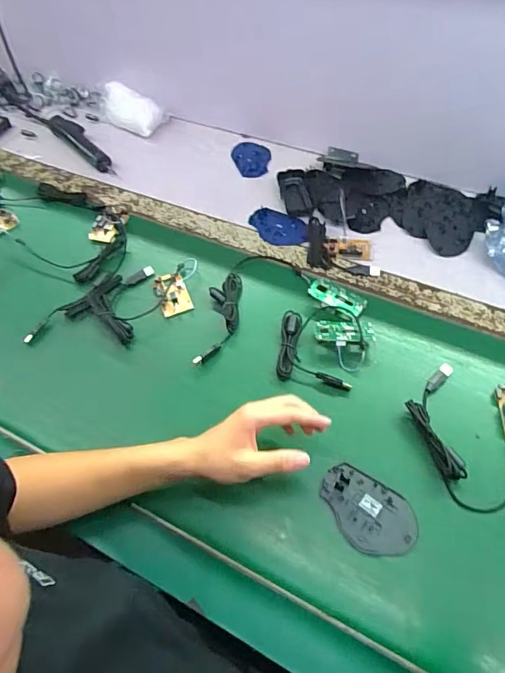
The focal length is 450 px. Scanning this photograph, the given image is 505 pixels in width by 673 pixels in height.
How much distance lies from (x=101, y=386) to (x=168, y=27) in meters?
0.724

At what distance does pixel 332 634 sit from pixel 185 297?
18.27 inches

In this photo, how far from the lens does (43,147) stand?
3.183 ft

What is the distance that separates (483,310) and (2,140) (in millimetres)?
1033

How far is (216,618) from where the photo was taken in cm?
44.2

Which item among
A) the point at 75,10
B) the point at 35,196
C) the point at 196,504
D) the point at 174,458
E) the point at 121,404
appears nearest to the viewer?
the point at 174,458

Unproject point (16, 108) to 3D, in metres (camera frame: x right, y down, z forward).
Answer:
(-0.563, -0.544, 1.077)

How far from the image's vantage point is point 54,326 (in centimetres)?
67.9

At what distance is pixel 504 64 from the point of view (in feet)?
2.122

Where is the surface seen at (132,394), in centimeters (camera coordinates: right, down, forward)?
(-16.7, 8.1, 62.7)

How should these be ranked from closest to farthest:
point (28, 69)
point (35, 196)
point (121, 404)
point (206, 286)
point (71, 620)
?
1. point (71, 620)
2. point (121, 404)
3. point (206, 286)
4. point (35, 196)
5. point (28, 69)

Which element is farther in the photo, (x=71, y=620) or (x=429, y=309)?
(x=429, y=309)

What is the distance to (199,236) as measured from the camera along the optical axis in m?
0.768

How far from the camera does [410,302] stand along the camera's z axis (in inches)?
25.70

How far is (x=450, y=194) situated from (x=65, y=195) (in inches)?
27.50

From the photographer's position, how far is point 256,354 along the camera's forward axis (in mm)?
621

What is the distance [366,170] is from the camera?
2.692 feet

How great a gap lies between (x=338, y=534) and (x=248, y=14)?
83.5 cm

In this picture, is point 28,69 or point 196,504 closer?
point 196,504

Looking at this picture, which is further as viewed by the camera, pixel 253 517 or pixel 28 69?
pixel 28 69

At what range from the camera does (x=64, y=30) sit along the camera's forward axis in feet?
3.307

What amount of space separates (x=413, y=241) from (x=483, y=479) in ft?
1.268

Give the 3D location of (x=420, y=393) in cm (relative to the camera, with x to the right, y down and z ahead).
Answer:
(21.2, 7.2, 56.9)
